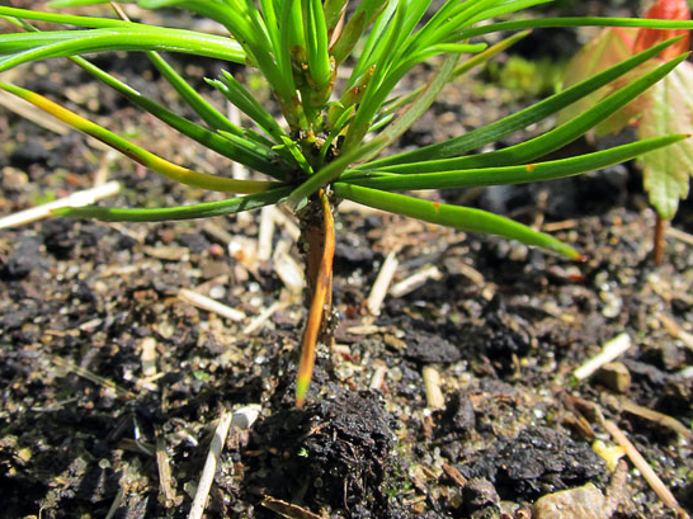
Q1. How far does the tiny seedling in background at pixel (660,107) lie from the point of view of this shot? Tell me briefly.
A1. About 130 mm from the camera.

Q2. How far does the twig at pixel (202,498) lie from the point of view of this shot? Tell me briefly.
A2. About 113 mm from the camera.

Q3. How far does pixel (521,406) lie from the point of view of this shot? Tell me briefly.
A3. About 127 mm from the camera.

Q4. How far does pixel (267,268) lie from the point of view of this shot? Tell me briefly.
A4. About 144 mm from the camera.

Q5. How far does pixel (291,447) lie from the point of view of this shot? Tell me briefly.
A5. About 116 mm from the camera.

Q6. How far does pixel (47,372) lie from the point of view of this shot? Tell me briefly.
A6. About 127 mm from the camera.

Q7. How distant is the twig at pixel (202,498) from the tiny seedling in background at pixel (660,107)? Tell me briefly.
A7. ~71 mm

